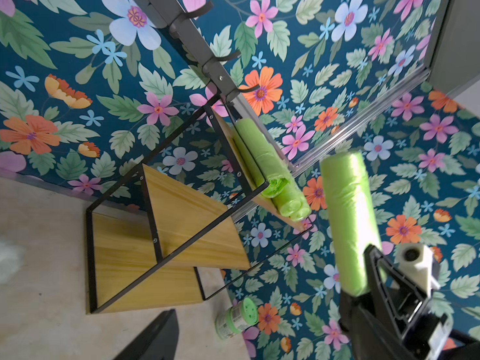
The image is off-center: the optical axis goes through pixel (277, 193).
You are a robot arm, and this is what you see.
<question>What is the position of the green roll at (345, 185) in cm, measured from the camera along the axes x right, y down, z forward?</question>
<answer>(7.5, -1.1, 21.3)</answer>
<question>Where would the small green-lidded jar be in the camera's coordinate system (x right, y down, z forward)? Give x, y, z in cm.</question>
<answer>(-7.4, 30.0, 58.6)</answer>
